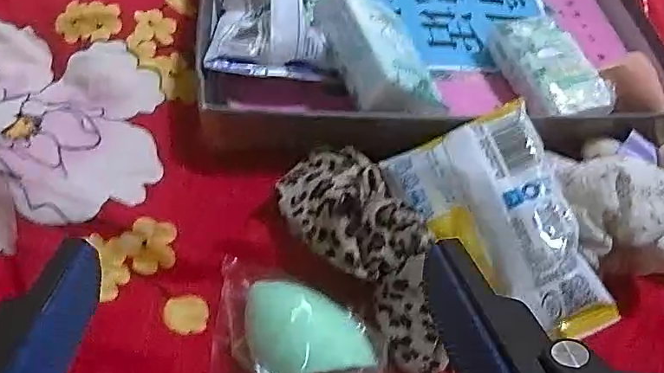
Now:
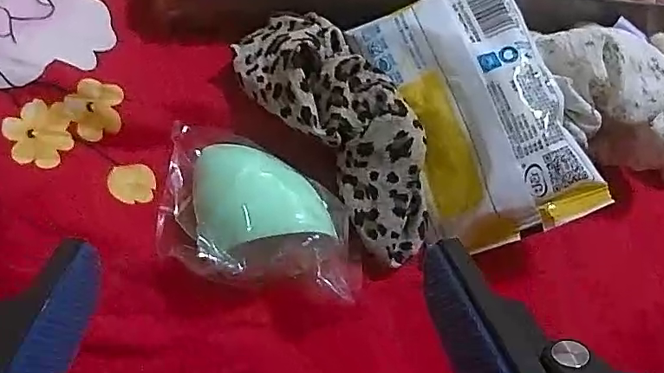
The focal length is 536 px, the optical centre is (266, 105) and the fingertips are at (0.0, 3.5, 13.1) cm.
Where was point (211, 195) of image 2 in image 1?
[266, 334]
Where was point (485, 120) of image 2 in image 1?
[509, 253]
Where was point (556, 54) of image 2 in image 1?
[573, 186]
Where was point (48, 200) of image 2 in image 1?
[108, 328]
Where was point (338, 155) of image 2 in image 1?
[376, 287]
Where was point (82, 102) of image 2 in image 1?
[138, 239]
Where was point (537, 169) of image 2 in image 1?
[554, 295]
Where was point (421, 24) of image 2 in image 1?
[451, 161]
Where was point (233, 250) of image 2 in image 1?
out of view
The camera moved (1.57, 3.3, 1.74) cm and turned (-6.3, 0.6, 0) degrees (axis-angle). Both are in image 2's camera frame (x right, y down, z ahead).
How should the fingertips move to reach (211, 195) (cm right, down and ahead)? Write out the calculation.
Match in image 1: (266, 334)
Lens distortion: too large to triangulate
Depth by eye ≈ 17.1 cm
Right of the camera = (x - centre x) × depth / focal length = (211 - 266) × 17.1 / 536 = -1.8 cm
Down from the camera = (y - centre y) × depth / focal length = (195 - 105) × 17.1 / 536 = 2.9 cm
Offset = (right, down, depth) - fingertips = (-1.8, 2.9, 17.1) - (0.0, 3.5, 13.1) = (-1.8, -0.6, 4.0) cm
Between the fingers? no
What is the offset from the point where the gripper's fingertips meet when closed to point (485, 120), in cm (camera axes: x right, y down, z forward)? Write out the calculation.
Match in image 1: (509, 253)
Lens distortion: too large to triangulate
Depth by eye ≈ 18.7 cm
Right of the camera ≈ 8.1 cm
Down from the camera ≈ 0.6 cm
Offset = (right, down, depth) - fingertips = (8.1, 0.6, 18.7) - (0.0, 3.5, 13.1) = (8.1, -2.9, 5.6) cm
Between the fingers? no
